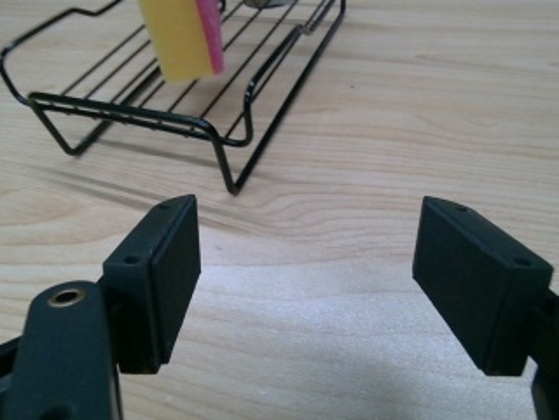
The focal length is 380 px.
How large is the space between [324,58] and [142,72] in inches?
5.19

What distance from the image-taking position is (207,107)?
238mm

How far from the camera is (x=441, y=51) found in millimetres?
247

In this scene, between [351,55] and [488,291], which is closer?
[488,291]

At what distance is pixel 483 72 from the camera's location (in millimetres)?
227

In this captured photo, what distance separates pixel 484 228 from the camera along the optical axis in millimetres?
83

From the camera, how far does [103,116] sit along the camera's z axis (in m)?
0.178

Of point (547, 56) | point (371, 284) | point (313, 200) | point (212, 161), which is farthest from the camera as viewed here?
point (547, 56)

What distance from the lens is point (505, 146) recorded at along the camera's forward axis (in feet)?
0.616

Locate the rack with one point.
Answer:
[170,105]

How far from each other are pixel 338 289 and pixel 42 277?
5.20 inches

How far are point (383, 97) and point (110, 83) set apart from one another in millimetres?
192

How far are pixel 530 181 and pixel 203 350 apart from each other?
160 millimetres

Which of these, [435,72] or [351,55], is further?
[351,55]

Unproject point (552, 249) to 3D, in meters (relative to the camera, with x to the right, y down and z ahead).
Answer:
(0.108, 0.016, 0.150)

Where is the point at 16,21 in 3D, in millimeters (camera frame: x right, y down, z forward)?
(-259, -185, 370)

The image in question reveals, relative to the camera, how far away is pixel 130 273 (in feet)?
0.226

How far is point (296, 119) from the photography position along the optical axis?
219 millimetres
